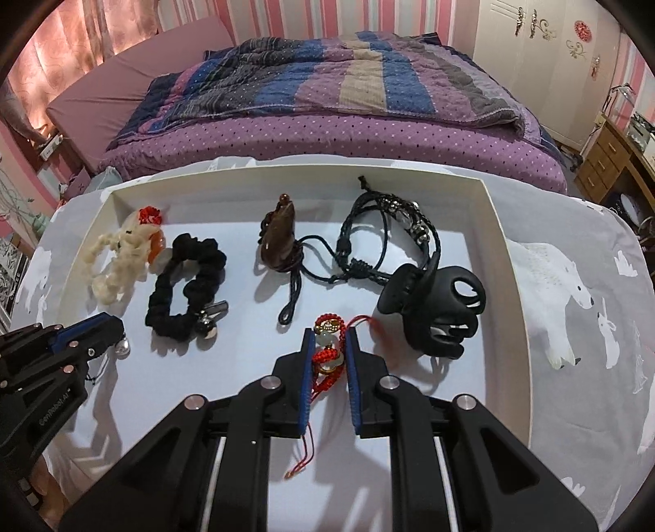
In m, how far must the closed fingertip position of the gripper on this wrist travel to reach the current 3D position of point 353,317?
0.020

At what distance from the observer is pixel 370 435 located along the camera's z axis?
0.062 meters

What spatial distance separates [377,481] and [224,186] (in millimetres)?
215

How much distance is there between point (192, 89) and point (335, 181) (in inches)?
56.02

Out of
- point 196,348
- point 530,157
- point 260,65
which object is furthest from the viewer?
point 260,65

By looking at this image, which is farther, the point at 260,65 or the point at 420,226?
the point at 260,65

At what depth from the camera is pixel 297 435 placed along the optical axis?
6.0 centimetres

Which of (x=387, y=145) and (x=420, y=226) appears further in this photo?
(x=387, y=145)

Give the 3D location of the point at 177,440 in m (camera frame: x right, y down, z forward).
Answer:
(-0.041, 0.047, 0.048)

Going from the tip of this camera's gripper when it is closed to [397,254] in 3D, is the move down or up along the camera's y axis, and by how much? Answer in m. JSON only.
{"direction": "up", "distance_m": 0.046}

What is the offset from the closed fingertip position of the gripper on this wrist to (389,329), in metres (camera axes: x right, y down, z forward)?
(0.034, -0.002, 0.008)

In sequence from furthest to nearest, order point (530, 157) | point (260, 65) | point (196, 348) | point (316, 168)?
point (260, 65)
point (530, 157)
point (316, 168)
point (196, 348)

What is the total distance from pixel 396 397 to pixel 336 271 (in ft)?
0.319

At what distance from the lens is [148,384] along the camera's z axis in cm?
12.4

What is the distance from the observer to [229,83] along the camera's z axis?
0.939 meters

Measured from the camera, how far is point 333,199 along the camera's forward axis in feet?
0.561

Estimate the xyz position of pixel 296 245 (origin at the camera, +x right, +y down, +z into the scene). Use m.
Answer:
(-0.020, -0.014, 0.154)

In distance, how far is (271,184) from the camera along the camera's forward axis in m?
0.167

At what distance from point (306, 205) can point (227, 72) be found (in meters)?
1.479

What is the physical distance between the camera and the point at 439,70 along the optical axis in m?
0.893

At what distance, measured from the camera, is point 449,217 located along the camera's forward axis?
0.164 metres

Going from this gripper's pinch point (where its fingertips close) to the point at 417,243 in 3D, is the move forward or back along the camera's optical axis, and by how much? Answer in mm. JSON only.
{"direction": "forward", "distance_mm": 29}

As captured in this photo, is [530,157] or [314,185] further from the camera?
[530,157]

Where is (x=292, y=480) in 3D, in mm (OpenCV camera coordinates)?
(-19, 114, 99)

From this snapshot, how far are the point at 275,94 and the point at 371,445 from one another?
1.019m

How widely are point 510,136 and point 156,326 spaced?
106.9cm

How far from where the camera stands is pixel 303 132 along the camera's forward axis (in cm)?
73.3
